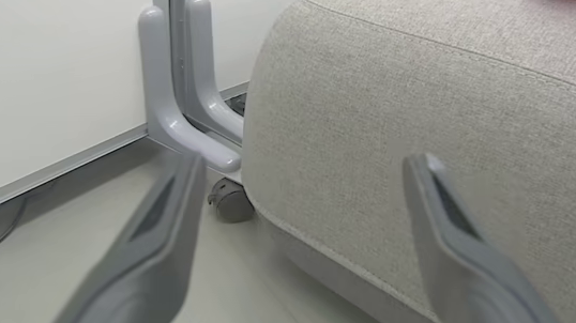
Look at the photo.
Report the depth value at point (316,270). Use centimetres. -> Around 55 cm.
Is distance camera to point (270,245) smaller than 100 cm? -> Yes.
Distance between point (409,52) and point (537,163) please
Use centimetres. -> Around 12 cm.
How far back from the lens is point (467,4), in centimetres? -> Around 39 cm.
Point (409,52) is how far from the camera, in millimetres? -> Around 382 mm.
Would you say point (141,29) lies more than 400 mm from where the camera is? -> Yes.
